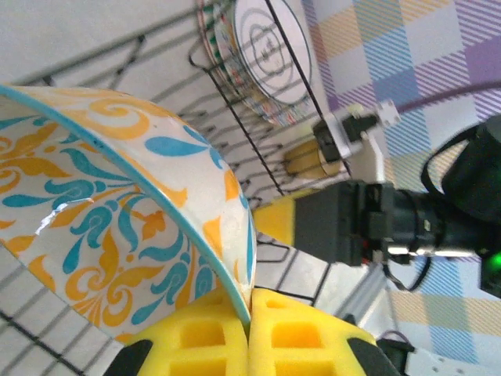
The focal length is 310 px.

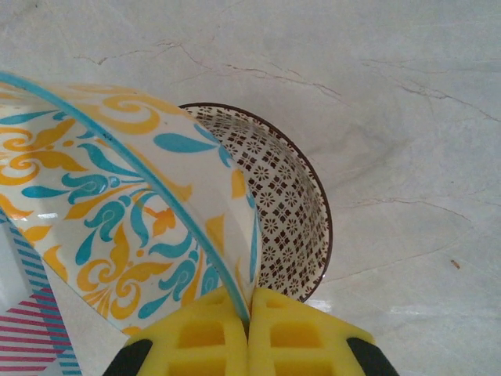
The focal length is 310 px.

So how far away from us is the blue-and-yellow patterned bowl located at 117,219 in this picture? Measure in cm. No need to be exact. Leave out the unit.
14

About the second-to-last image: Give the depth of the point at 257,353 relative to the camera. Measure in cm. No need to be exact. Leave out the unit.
6

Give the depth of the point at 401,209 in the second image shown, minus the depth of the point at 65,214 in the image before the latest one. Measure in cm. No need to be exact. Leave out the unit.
5

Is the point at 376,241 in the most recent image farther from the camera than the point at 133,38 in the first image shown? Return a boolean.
False

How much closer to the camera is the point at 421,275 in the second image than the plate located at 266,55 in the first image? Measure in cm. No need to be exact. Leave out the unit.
32

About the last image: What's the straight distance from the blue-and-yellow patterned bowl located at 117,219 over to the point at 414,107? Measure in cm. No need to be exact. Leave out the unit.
16

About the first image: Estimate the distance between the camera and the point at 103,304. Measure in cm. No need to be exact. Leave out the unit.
14

